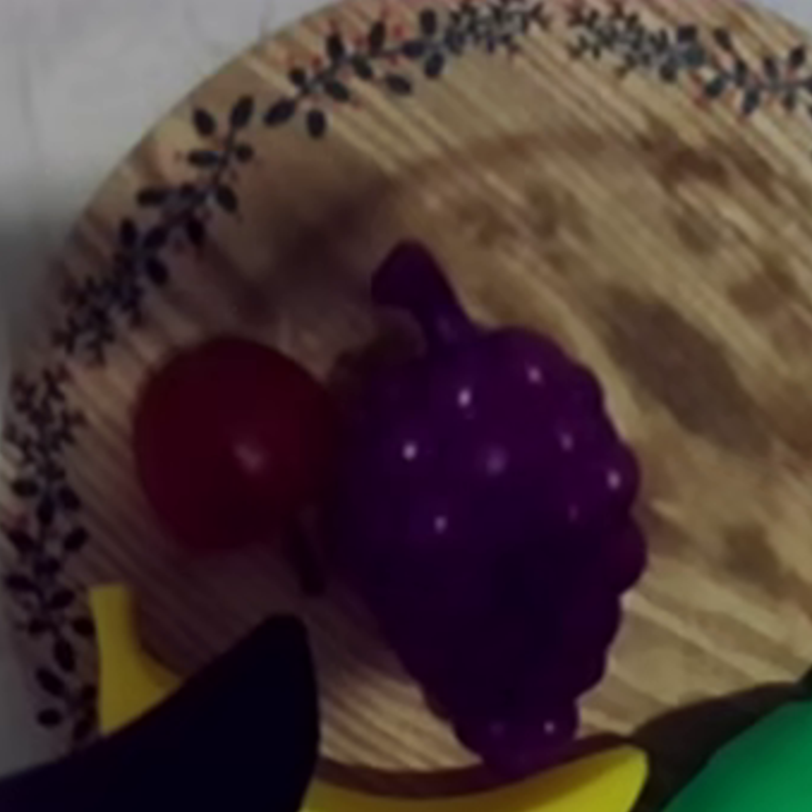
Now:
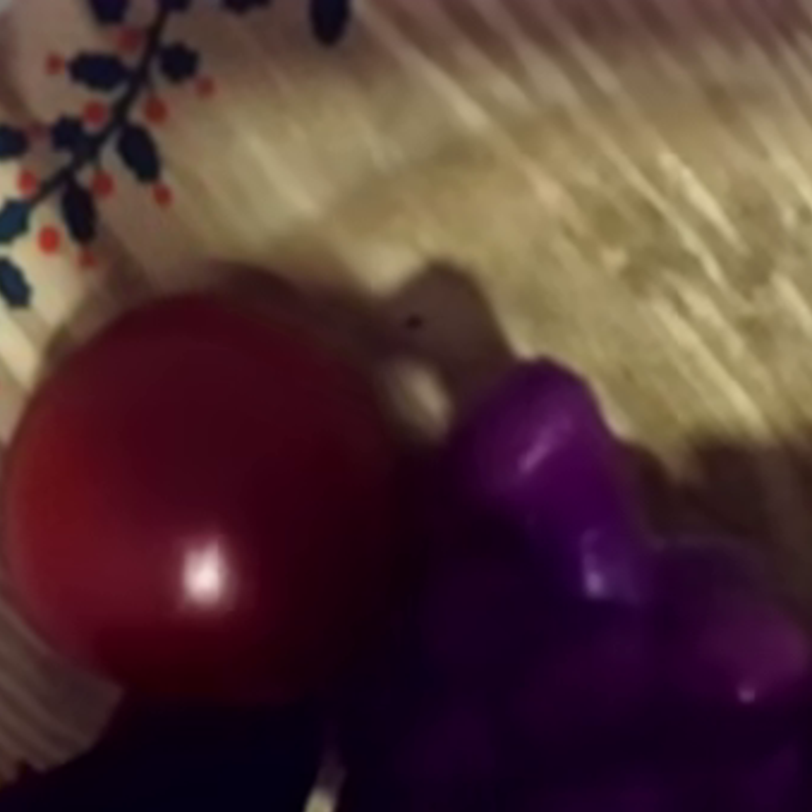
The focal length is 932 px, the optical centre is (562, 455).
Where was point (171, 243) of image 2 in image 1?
[247, 243]
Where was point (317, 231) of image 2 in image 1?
[323, 231]
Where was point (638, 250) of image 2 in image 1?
[483, 226]
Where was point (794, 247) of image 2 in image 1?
[566, 214]
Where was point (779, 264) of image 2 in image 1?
[560, 223]
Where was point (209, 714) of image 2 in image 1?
[287, 442]
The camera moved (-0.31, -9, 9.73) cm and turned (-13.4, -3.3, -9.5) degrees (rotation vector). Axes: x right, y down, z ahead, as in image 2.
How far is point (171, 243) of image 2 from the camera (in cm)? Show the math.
Match in image 1: (247, 243)
Lens distortion: too large to triangulate
Estimated depth ≈ 11.3 cm
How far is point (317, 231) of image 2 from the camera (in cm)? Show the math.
Match in image 1: (323, 231)
Lens distortion: too large to triangulate
Estimated depth ≈ 11.7 cm
